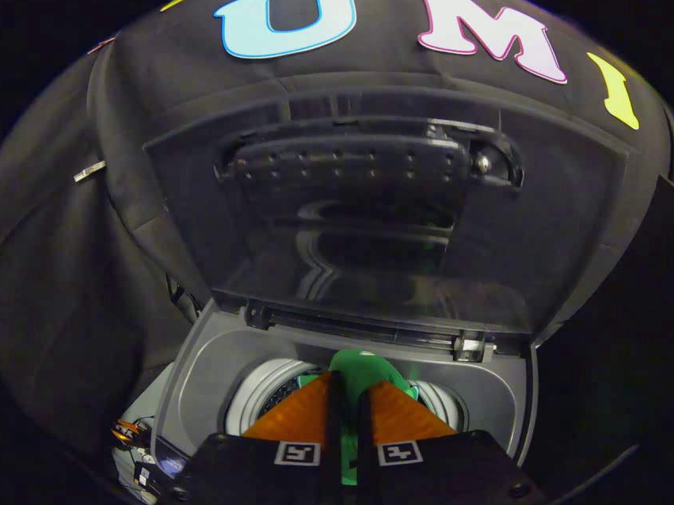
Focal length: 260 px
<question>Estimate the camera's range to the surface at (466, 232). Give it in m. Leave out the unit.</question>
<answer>0.149</answer>
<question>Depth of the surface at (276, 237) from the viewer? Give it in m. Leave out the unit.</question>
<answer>0.191</answer>
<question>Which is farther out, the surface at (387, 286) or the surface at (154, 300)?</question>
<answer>surface at (154, 300)</answer>
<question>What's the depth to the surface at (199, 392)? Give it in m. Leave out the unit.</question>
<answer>0.219</answer>
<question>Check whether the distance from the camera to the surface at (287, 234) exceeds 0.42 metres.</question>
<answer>no</answer>
